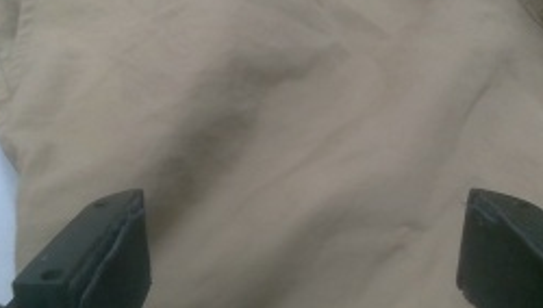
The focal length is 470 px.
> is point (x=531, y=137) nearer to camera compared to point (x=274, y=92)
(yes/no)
no
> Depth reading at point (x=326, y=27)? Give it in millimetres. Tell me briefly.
Roughly 221 mm from the viewpoint.
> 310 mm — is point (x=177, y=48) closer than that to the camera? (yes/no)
yes
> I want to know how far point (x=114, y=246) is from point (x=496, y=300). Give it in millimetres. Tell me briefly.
Around 71 mm.
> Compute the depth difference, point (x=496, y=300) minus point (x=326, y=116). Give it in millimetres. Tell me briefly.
Roughly -108 mm.
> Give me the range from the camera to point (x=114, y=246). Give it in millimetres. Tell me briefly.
Roughly 80 mm.
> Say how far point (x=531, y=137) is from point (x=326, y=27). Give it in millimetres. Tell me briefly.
About 108 mm, straight-line.
